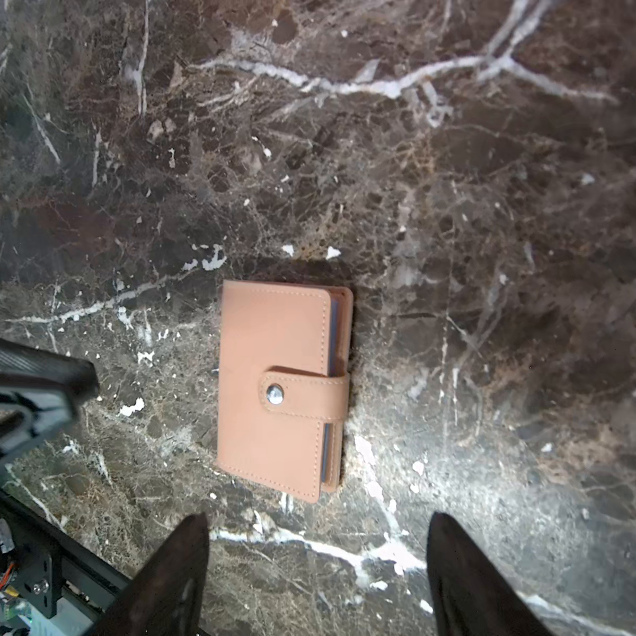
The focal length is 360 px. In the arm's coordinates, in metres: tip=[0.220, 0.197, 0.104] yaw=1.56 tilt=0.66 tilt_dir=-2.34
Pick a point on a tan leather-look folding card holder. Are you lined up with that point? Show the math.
Tan leather-look folding card holder: pixel (284, 325)
Where the gripper would land if lowered straight down: (409, 430)
Offset right in the picture: about -0.059 m
Offset up in the picture: about 0.048 m
Picture right, in the arm's axes = (cos(yaw), sin(yaw)) = (cos(1.56), sin(1.56)) = (0.011, 1.000)
Picture up, in the arm's axes = (-sin(yaw), cos(yaw)) = (-1.000, 0.011)
Move = offset right * picture right + offset up * picture up = -0.059 * (0.011, 1.000) + 0.048 * (-1.000, 0.011) = (-0.049, -0.058) m
Goal = tip + move = (0.220, 0.197) + (-0.049, -0.058) = (0.171, 0.139) m
Distance to move = sqrt((-0.049)^2 + (-0.058)^2) = 0.076 m
Lined up (within 0.02 m)? 0.076 >= 0.02, so no
